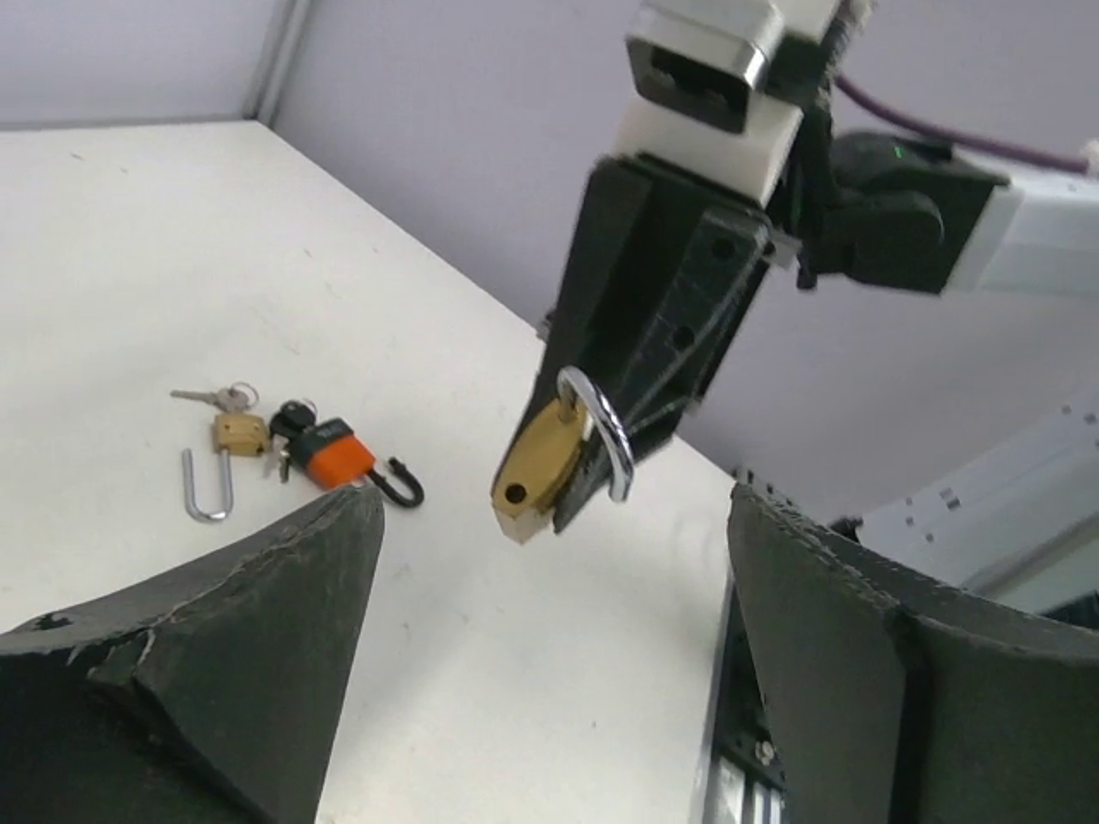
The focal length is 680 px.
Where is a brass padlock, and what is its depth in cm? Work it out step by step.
Position in the image: (242, 436)
Edges: (241, 412), (241, 455)
Span in the image = 455 - 412 = 43 px
Actual span ≈ 2.9 cm
Depth = focal length · actual span / span in the image = 680 · 2.9 / 43 = 45.9 cm
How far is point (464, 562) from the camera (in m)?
0.465
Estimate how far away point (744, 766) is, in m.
0.467
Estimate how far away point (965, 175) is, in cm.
28.6
